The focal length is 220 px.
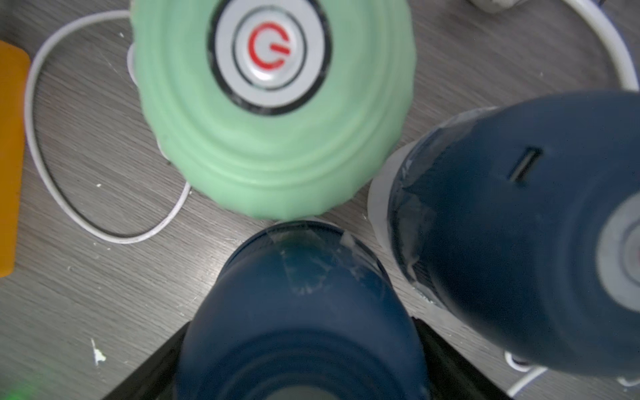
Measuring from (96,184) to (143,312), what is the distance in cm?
9.7

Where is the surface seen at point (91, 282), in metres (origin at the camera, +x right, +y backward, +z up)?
(-0.167, -0.173, -0.058)

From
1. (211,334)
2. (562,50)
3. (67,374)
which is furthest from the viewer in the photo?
(67,374)

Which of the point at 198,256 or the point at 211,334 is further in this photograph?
the point at 198,256

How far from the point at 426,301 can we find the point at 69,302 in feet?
0.908

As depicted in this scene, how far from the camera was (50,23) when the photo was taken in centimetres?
15.7

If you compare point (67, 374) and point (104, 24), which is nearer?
point (104, 24)

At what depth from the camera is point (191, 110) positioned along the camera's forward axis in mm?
52

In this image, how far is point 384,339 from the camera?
6.3cm

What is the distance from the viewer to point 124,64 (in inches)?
6.26

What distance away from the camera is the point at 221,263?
0.171m

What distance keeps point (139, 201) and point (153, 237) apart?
1.07 inches

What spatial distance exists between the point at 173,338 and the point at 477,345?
8.34 inches

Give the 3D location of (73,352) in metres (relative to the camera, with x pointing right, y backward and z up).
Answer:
(-0.187, -0.178, -0.112)

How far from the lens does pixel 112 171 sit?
0.542 feet

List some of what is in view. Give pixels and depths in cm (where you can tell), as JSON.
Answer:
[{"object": "mint green grinder", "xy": [273, 120], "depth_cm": 5.2}, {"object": "navy grinder", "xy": [300, 311]}]

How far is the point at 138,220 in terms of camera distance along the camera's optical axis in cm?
16.8

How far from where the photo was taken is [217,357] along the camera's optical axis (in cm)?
5.8
